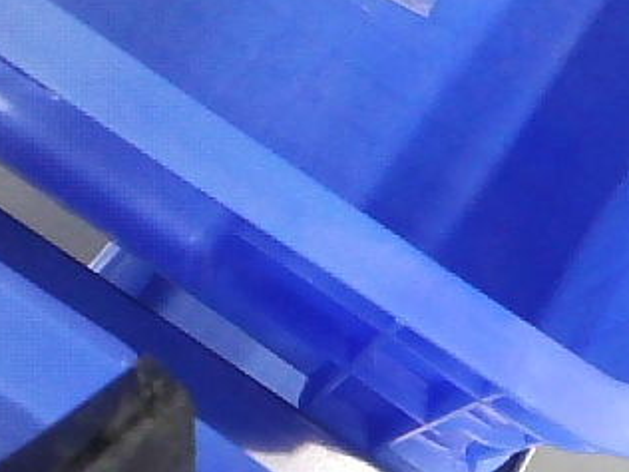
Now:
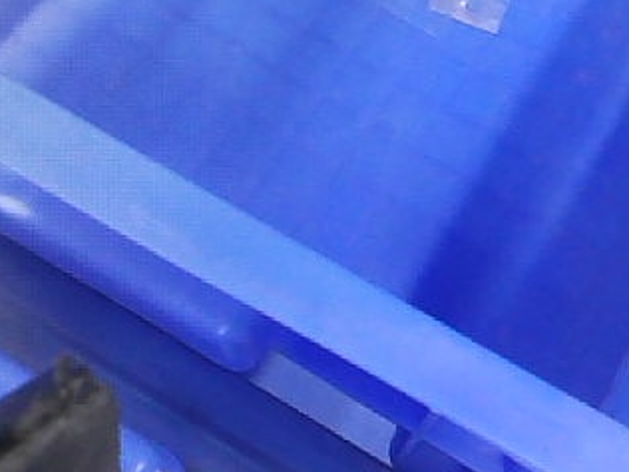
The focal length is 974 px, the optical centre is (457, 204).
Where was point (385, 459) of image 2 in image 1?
[293, 401]
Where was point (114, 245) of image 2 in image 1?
[94, 147]
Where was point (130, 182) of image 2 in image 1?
[122, 84]
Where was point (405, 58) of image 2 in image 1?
[338, 30]
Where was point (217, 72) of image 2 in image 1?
[153, 21]
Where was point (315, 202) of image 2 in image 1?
hidden
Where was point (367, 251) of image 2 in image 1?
hidden
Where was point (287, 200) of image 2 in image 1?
hidden
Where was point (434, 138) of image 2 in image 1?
[362, 108]
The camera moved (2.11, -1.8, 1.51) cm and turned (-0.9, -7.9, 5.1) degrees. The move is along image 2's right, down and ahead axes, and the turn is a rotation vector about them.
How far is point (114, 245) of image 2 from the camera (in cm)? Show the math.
Same point in image 1: (94, 147)
Lens distortion: small
Without the rotation = (94, 147) rotated by (0.9, 7.9, -5.1) degrees = (236, 160)
Shift in x = 236 − 114 = 122 px
Pixels from centre = 236 − 457 = -221 px
Depth = (focal length × move right − pixels from centre × move ahead) / shift = (974 × 2.11 − (-221) × 1.51) / 122 = (2055.14 − (-333.71)) / 122 = 2388.85 / 122 = 19.6 cm
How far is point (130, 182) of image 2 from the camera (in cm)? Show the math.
Same point in image 1: (122, 84)
Lens distortion: small
Without the rotation = (122, 84) rotated by (0.9, 7.9, -5.1) degrees = (256, 97)
Shift in x = 256 − 130 = 126 px
Pixels from centre = 256 − 457 = -201 px
Depth = (focal length × move right − pixels from centre × move ahead) / shift = (974 × 2.11 − (-201) × 1.51) / 126 = (2055.14 − (-303.51)) / 126 = 2358.65 / 126 = 18.7 cm
